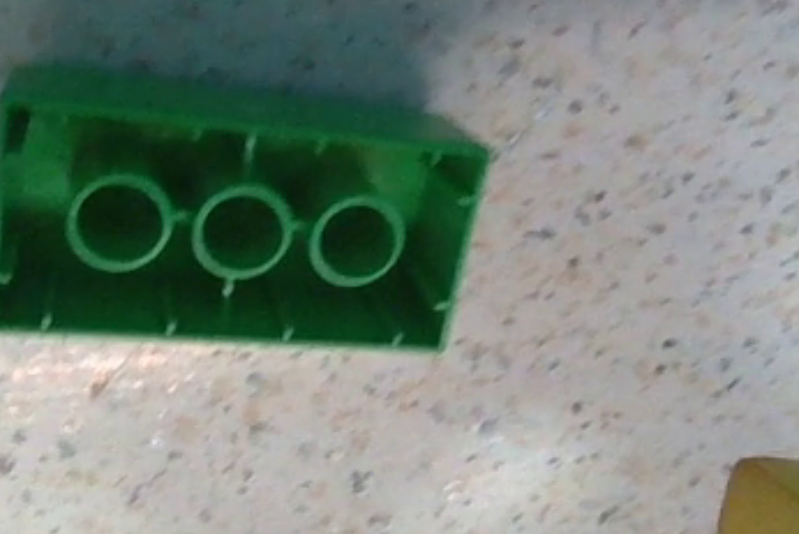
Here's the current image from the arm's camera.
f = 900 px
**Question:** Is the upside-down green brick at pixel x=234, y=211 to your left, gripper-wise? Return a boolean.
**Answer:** True

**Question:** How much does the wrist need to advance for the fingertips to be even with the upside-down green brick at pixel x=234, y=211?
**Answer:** About 1.6 in

